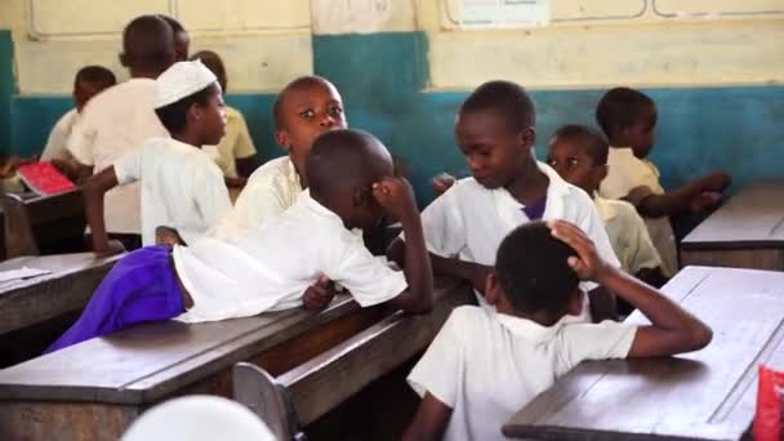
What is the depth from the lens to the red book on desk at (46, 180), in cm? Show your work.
Edges: (17, 169), (76, 186)
Physical size across the line of sight ≈ 26.3 cm
Size in pixels = √((76 − 17)² + (186 − 169)²) = 61 px
Focal length ≈ 1380 px
Distance from the camera = focal length × physical size / size in pixels = 1380 × 26.3 / 61 = 595.0 cm
